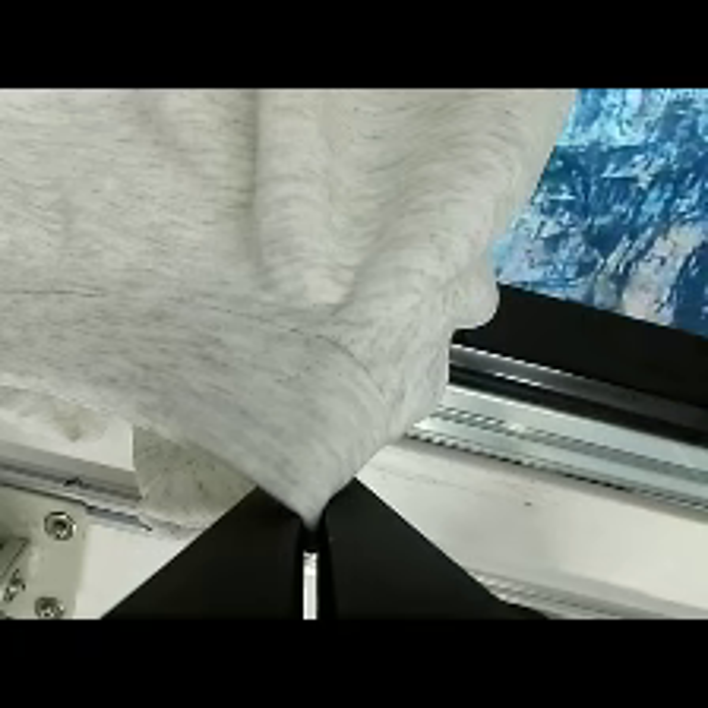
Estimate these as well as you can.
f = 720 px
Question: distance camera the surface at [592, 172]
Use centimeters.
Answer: 36.7 centimeters.

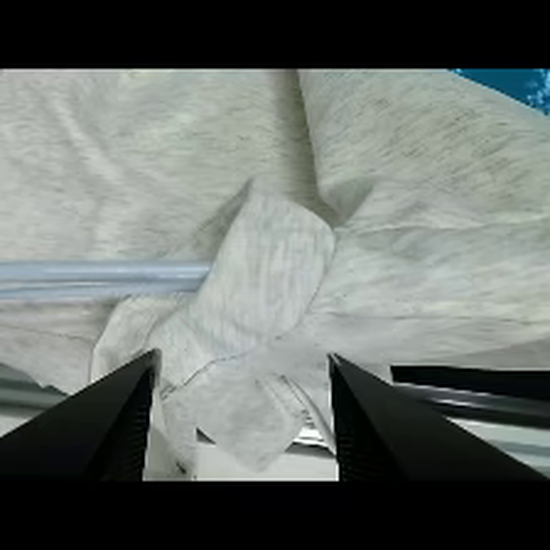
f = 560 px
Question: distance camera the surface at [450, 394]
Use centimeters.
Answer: 43.8 centimeters.

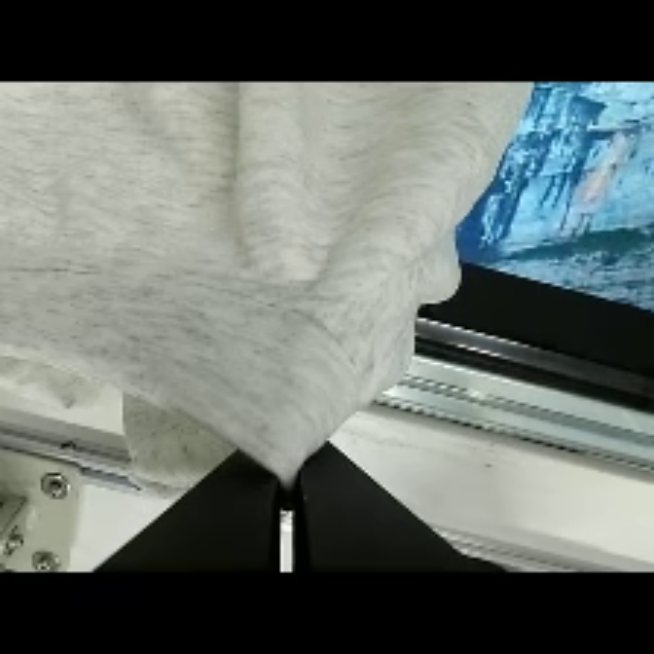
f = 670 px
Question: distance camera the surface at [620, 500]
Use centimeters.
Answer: 45.1 centimeters.

